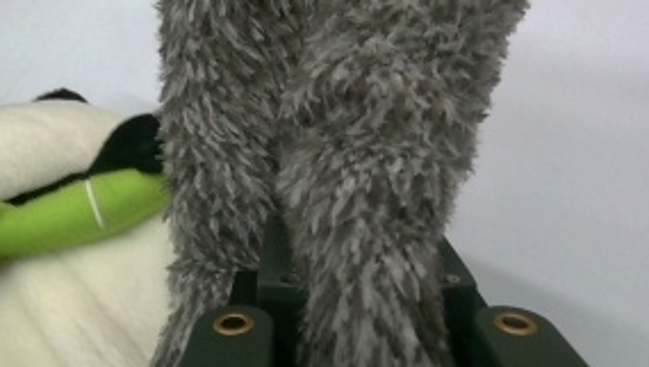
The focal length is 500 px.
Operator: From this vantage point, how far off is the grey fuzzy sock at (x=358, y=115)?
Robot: around 8.0 cm
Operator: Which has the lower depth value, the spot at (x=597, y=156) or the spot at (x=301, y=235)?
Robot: the spot at (x=301, y=235)
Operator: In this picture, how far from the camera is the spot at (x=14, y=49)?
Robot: around 40.7 cm
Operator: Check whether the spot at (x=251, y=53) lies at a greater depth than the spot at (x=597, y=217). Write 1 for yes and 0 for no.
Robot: 0
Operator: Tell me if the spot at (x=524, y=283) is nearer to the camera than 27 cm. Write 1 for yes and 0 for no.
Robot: 1
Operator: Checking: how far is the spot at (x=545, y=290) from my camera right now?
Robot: around 19.1 cm
